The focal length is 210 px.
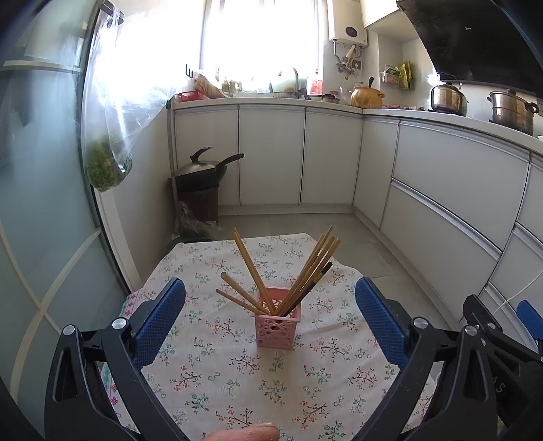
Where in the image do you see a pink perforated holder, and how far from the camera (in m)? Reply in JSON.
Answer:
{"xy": [278, 327], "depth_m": 0.313}

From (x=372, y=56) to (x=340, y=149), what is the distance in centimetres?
102.2

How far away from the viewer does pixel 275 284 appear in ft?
1.61

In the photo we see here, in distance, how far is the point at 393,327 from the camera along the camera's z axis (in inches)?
2.68

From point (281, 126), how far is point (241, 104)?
0.28 m

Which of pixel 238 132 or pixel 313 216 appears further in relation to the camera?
pixel 313 216

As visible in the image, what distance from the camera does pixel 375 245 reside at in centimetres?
113.6

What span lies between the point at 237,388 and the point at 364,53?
7.434 feet

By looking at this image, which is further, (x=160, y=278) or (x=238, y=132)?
(x=238, y=132)

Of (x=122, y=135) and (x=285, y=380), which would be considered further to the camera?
(x=285, y=380)

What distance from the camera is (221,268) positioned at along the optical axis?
541 millimetres

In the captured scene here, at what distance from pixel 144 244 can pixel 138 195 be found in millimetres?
204

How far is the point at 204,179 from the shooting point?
0.97 m

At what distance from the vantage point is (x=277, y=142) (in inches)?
47.65

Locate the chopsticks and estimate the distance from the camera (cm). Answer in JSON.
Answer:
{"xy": [307, 271], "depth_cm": 35.0}

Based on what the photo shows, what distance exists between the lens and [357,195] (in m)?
1.38

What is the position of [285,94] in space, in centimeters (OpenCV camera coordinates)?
(10.6, -98.5, 140.9)

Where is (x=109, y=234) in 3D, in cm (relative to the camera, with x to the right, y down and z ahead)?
(-39.1, 3.0, 39.5)

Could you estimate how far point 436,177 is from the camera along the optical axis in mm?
651

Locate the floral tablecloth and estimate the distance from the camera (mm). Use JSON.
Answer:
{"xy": [217, 383], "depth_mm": 268}
